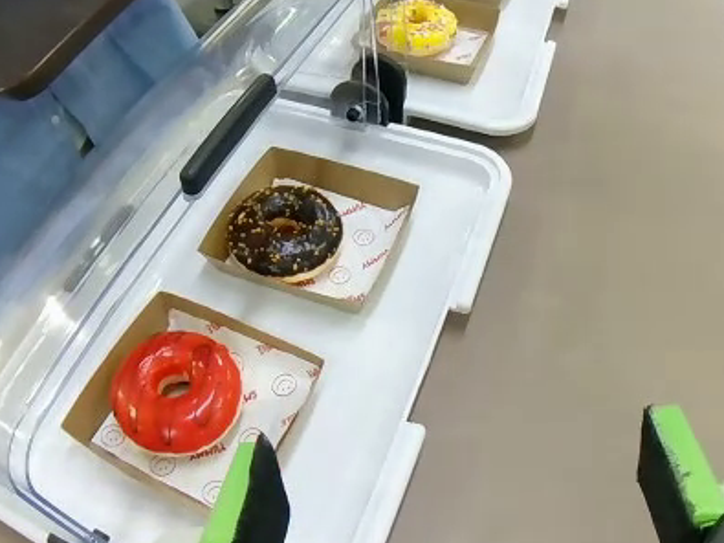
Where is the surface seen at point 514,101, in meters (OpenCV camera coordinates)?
(0.157, -0.175, 0.659)

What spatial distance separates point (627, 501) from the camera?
415 millimetres

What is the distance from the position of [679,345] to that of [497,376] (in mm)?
155

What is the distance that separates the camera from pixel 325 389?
0.467 meters

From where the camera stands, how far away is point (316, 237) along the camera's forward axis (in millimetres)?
522

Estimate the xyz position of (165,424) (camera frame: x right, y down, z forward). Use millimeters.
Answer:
(-129, 100, 415)

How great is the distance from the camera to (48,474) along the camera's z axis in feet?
1.338

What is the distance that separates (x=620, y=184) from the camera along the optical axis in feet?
1.967

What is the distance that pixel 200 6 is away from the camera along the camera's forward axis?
73.49 inches

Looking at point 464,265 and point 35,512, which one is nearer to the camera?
point 35,512

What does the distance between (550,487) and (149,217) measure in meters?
0.309

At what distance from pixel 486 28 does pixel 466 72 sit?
120 mm

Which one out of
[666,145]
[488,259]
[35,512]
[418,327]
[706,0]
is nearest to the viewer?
[35,512]

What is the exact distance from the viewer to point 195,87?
1.304ft

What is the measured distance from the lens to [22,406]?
0.889 ft

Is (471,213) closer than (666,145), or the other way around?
(471,213)

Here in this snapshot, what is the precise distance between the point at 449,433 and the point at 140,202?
0.261m

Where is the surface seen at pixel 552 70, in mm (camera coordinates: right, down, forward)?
(215, -227, 708)

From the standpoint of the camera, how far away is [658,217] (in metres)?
0.574

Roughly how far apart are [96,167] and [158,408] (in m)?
0.162

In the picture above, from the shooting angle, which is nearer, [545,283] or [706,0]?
[545,283]

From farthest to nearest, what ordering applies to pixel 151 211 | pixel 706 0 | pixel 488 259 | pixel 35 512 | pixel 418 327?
pixel 706 0
pixel 488 259
pixel 418 327
pixel 35 512
pixel 151 211

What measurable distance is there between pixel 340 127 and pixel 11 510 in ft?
1.423
